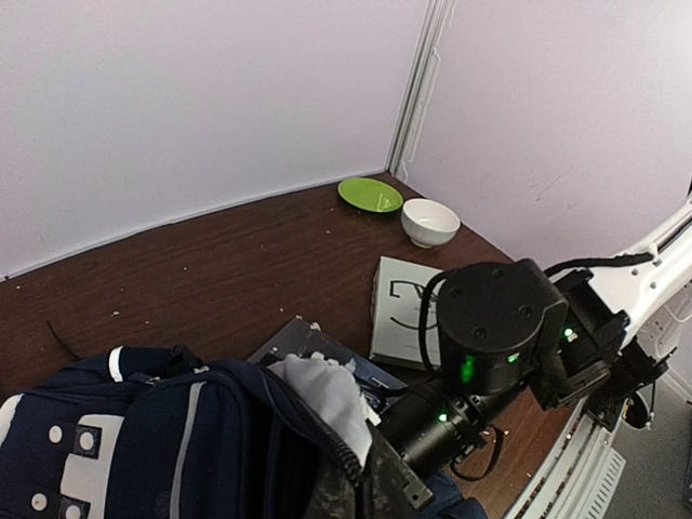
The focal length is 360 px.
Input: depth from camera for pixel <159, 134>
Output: It's about 54.1 cm away.
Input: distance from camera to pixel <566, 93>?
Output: Roughly 61.3 cm from the viewpoint.
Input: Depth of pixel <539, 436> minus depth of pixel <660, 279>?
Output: Just about 23.5 cm.
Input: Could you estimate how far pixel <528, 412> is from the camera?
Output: Approximately 46.6 cm.
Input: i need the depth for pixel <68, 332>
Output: Around 40.3 cm.
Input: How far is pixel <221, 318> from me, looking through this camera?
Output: The camera is 49.3 cm from pixel <221, 318>.
